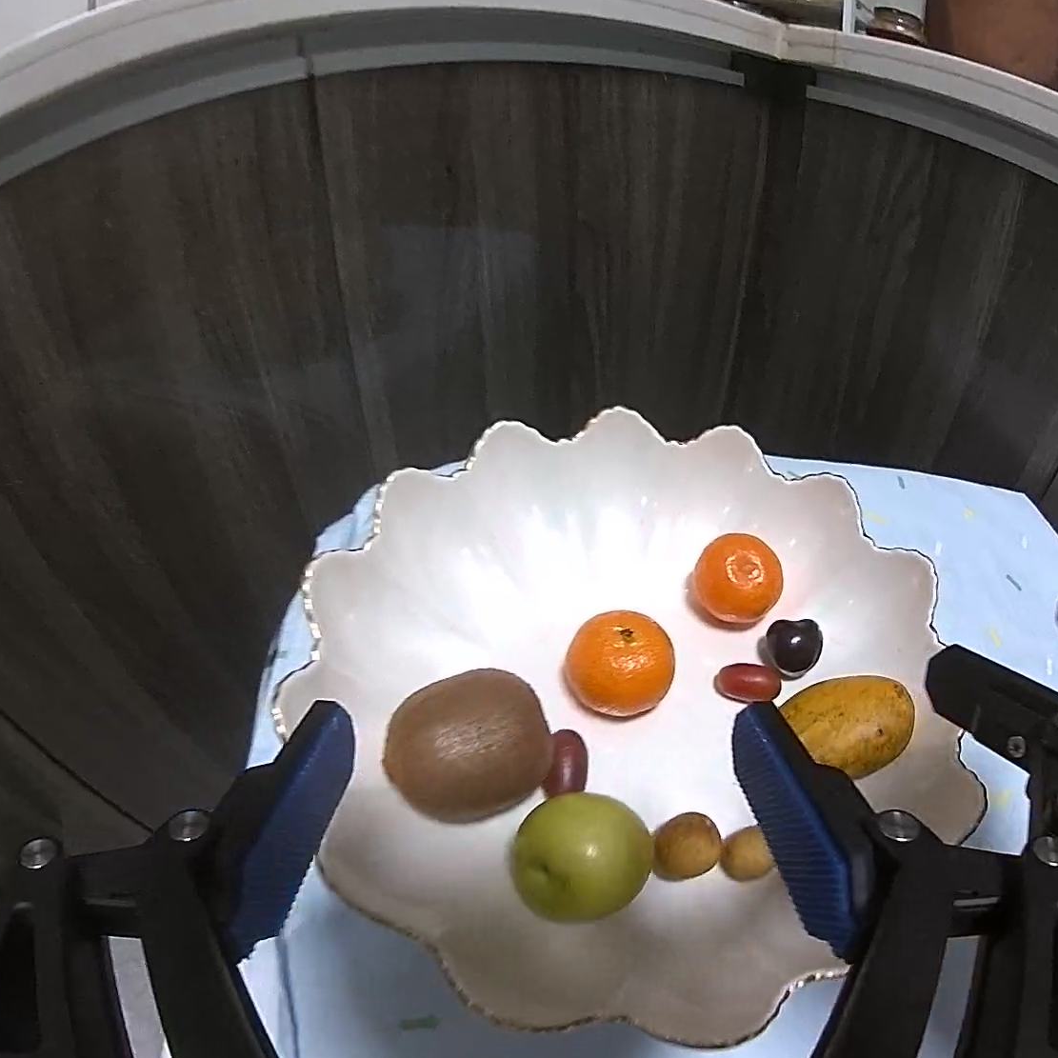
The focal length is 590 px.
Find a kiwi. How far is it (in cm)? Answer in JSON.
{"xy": [467, 745], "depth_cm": 19.4}
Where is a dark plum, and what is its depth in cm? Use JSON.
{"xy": [794, 647], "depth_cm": 25.9}
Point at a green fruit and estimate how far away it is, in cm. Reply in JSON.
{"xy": [580, 856], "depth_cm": 17.1}
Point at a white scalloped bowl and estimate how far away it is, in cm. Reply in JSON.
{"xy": [453, 515], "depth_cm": 28.2}
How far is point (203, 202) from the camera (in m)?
0.25
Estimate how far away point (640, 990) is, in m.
0.15
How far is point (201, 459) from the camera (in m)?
0.35
